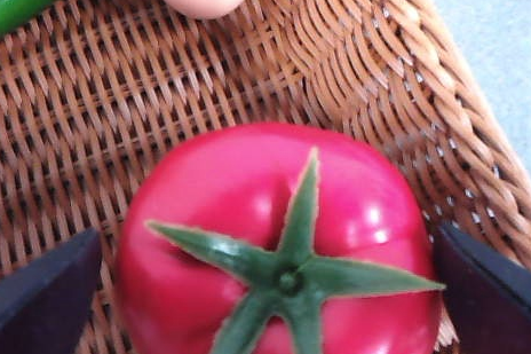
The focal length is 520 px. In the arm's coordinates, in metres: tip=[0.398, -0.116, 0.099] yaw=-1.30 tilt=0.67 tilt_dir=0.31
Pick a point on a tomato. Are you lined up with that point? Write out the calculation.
Tomato: at (278, 265)
Where the gripper would land if lowered straight down: (273, 240)
Error right in the picture ~ 0.002 m
Error up in the picture ~ -0.006 m
Picture right, in the arm's axes = (cos(yaw), sin(yaw)) = (cos(-1.30), sin(-1.30)) = (0.267, -0.964)
Picture up, in the arm's axes = (-sin(yaw), cos(yaw)) = (0.964, 0.267)
Move = error right * picture right + error up * picture up = 0.002 * (0.267, -0.964) + (-0.006) * (0.964, 0.267) = (-0.005, -0.004) m
Target = tip + move = (0.398, -0.116) + (-0.005, -0.004) = (0.393, -0.120) m
Distance to move = sqrt((-0.005)**2 + (-0.004)**2) = 0.006 m
Lined up (within 0.02 m)? 0.006 < 0.02, so yes
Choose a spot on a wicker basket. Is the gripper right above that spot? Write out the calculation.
Wicker basket: at (398, 103)
Where the gripper would land if lowered straight down: (273, 240)
Error right in the picture ~ 0.036 m
Error up in the picture ~ 0.041 m
Picture right, in the arm's axes = (cos(yaw), sin(yaw)) = (cos(-1.30), sin(-1.30)) = (0.267, -0.964)
Picture up, in the arm's axes = (-sin(yaw), cos(yaw)) = (0.964, 0.267)
Move = error right * picture right + error up * picture up = 0.036 * (0.267, -0.964) + 0.041 * (0.964, 0.267) = (0.049, -0.024) m
Target = tip + move = (0.398, -0.116) + (0.049, -0.024) = (0.447, -0.140) m
Distance to move = sqrt(0.049**2 + (-0.024)**2) = 0.055 m
Lined up (within 0.02 m)? 0.055 >= 0.02, so no
